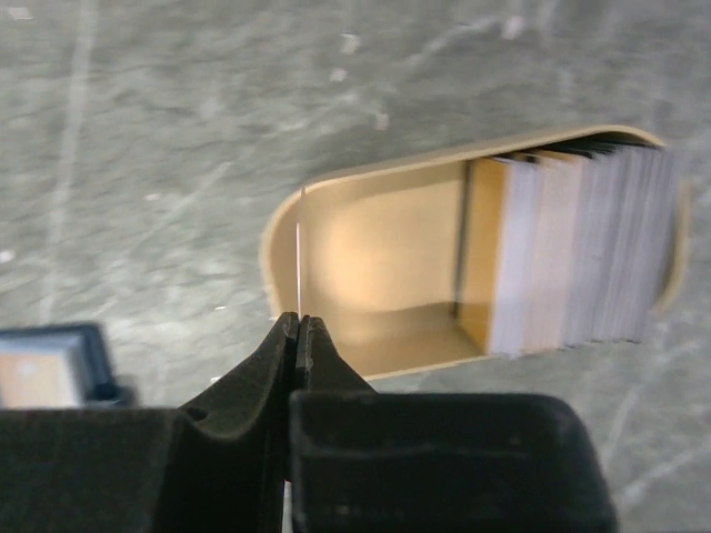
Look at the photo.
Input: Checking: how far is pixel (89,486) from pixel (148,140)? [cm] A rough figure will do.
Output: About 25 cm.
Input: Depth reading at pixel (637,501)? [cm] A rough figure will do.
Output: 33 cm or so.
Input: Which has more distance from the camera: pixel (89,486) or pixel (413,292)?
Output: Pixel (413,292) is farther.
